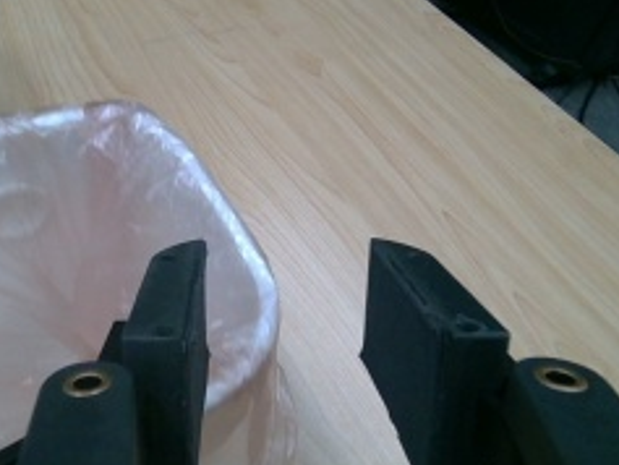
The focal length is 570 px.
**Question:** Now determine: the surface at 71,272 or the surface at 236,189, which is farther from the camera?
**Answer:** surface at 236,189

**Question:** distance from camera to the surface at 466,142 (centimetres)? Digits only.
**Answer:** 48.3

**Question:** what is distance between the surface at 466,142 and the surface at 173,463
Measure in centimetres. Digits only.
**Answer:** 44.6

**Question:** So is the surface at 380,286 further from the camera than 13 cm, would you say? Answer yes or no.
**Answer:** no

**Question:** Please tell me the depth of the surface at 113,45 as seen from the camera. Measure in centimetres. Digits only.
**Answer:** 49.2

